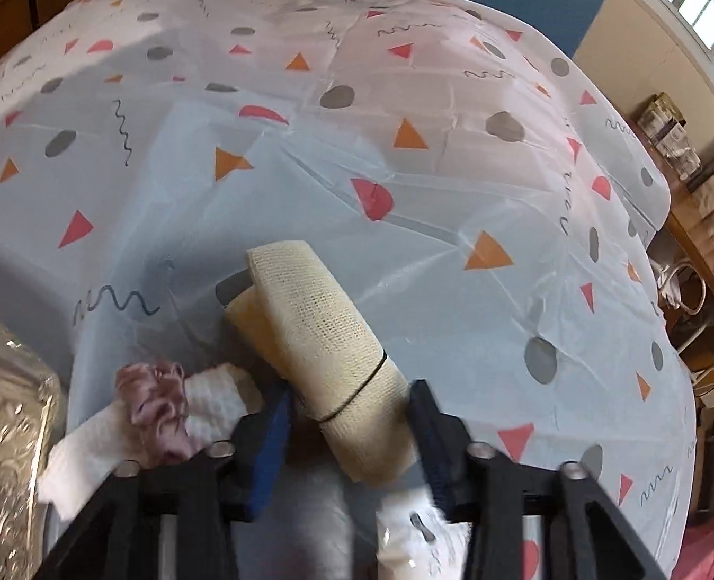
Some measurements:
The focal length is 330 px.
What's the 3D distance the point at (390, 174) to the point at (392, 322)?
Options: 15.8cm | 10.3cm
Answer: 10.3cm
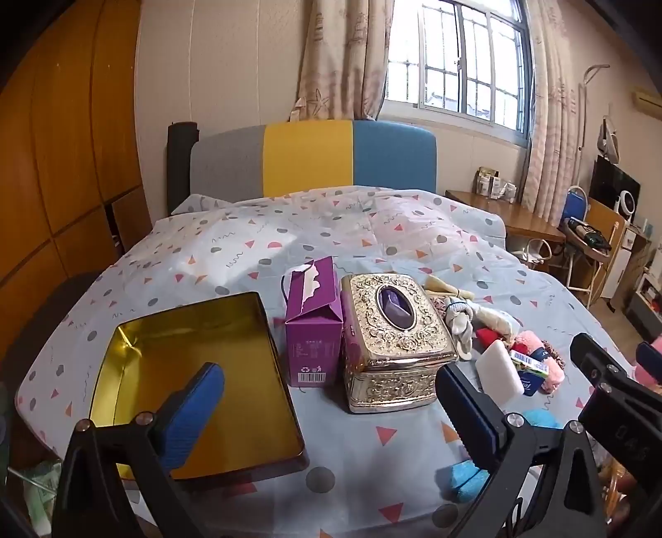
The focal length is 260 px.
What's the 3D distance the point at (427, 306) to the point at (262, 82)?
Options: 202.1cm | 133.8cm
Answer: 133.8cm
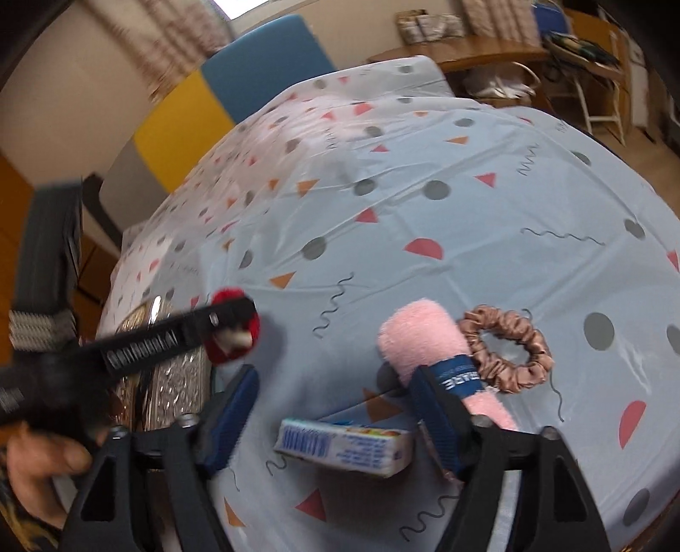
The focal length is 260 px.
What's the 3D distance the point at (437, 179) to the point at (376, 105)?
Options: 12.5cm | 24.9cm
Answer: 24.9cm
